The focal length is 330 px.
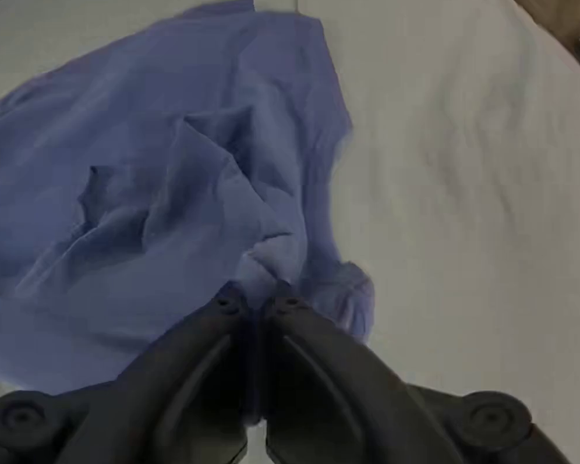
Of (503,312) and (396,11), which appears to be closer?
(503,312)

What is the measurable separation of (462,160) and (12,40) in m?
0.69

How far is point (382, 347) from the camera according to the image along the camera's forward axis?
0.20 m

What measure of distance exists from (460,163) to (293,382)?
232 millimetres

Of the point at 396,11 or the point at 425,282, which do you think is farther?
the point at 396,11

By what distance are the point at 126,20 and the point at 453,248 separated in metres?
0.46

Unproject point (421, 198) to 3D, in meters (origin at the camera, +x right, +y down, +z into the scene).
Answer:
(0.099, -0.022, 0.238)

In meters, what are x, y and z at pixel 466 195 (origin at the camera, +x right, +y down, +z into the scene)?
(0.138, -0.022, 0.236)

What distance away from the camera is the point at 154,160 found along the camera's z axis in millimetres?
231

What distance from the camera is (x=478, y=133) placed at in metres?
0.25

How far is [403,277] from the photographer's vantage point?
22.0cm

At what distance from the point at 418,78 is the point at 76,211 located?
1.059ft

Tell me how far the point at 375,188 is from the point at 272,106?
100 mm

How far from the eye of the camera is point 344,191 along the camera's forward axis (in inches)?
9.55

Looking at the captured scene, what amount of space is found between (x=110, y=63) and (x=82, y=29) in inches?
6.29

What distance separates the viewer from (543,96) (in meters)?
0.27

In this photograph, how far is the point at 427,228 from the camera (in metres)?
0.23

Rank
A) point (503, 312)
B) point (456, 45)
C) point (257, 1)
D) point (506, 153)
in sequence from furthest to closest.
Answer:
1. point (257, 1)
2. point (456, 45)
3. point (506, 153)
4. point (503, 312)

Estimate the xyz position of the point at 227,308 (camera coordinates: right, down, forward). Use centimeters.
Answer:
(-1.7, 2.3, 9.4)

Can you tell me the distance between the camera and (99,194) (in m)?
0.23

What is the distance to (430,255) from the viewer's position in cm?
22.4

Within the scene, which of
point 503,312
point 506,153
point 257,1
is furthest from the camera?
point 257,1

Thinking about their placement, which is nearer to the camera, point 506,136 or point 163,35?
point 506,136
